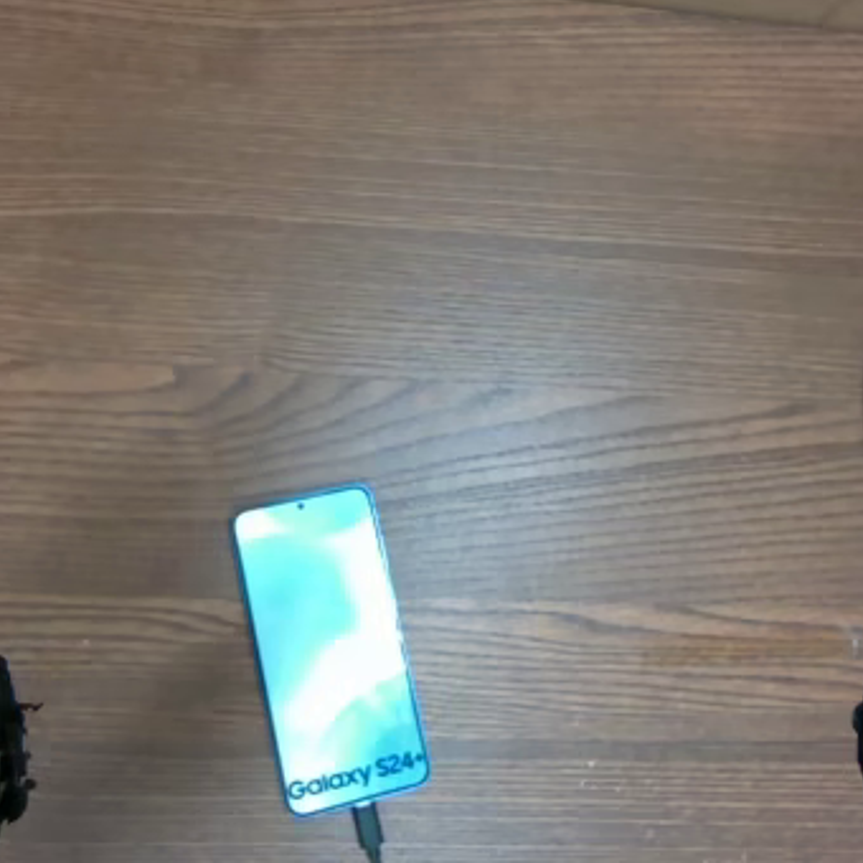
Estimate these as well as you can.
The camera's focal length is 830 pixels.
The depth of the phone is 43.3 cm.
The physical length of the phone comes to roughly 15.9 cm.
From the image, the width of the phone is estimated at 7.4 cm.
